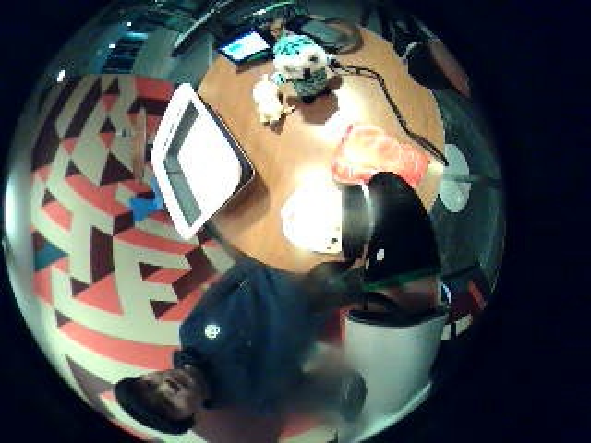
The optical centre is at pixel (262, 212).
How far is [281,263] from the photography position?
1.236 feet

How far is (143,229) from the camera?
1.648m

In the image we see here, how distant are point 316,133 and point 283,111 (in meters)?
0.089

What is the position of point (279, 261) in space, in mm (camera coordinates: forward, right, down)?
(379, 48, 135)

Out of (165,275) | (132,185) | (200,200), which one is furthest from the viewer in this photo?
(132,185)

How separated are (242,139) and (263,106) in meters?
0.116

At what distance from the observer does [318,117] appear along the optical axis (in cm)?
24.9

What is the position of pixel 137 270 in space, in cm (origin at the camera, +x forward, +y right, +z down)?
(115.9, -135.0, 63.7)

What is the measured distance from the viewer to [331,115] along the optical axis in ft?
0.773

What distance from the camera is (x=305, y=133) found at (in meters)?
0.272

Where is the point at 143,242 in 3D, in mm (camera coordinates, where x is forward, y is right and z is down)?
(1492, -1545, 402)

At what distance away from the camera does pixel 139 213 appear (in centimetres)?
141.0

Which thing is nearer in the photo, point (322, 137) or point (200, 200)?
point (322, 137)

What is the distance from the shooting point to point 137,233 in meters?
1.547

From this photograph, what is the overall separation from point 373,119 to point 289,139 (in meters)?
0.183

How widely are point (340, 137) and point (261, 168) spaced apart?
0.631 ft

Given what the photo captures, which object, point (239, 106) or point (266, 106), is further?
point (239, 106)

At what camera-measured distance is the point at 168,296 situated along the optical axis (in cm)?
107.7

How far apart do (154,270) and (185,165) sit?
1.468m

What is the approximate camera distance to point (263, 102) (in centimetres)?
25.1

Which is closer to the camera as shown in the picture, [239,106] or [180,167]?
[239,106]

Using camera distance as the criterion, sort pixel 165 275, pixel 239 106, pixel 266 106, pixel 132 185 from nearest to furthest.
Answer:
pixel 266 106 → pixel 239 106 → pixel 165 275 → pixel 132 185

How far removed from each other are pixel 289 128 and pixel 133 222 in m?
2.426
